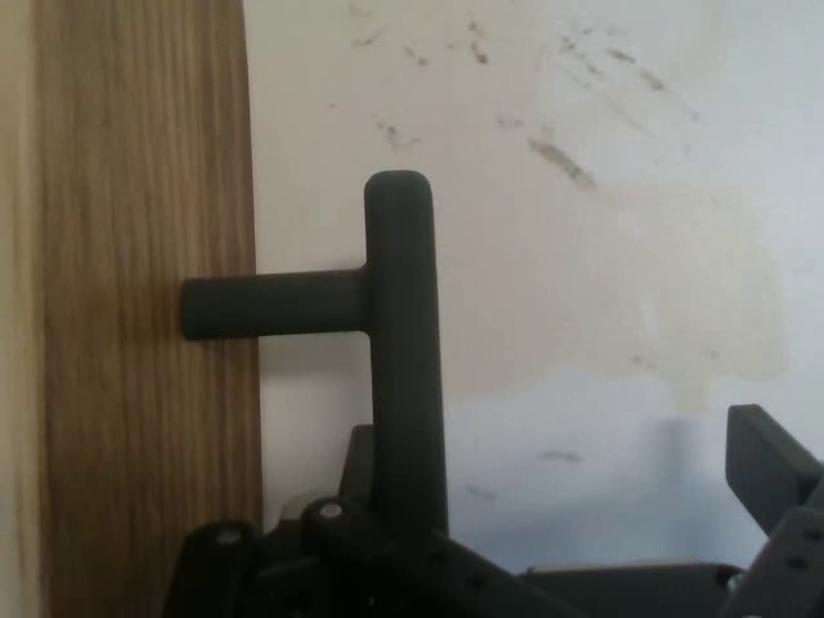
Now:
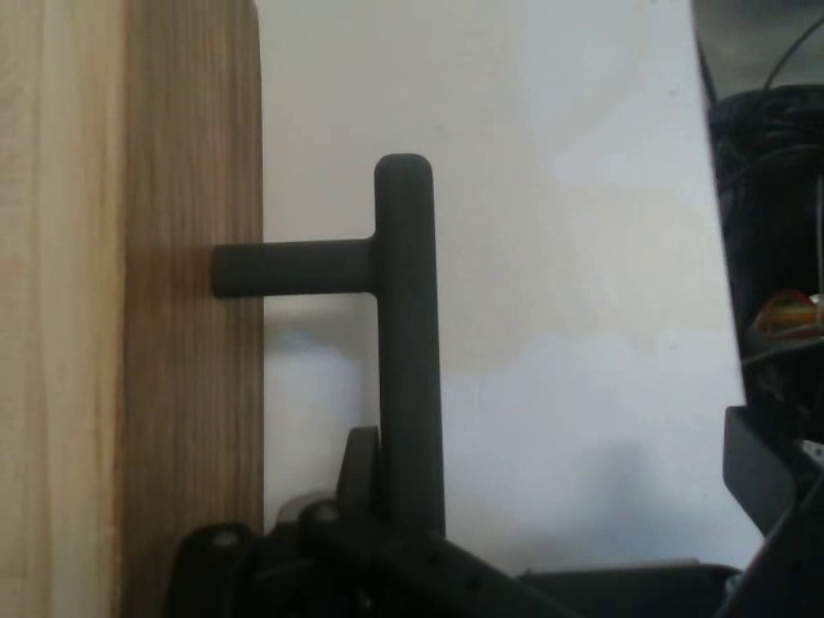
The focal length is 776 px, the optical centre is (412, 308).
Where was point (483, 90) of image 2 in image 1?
out of view
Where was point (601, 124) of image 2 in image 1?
out of view
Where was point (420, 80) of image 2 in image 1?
out of view
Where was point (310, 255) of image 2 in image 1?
moved
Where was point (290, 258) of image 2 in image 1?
moved
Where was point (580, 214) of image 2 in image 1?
out of view
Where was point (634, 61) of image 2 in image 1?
out of view
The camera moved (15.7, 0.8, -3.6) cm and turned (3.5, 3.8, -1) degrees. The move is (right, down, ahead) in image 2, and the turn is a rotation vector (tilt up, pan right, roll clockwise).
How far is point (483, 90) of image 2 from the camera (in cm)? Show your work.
In image 1: out of view, so can't triangulate
Depth by eye ≈ 26.9 cm
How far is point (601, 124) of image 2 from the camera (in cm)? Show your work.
In image 1: out of view, so can't triangulate
Depth by eye ≈ 26.5 cm
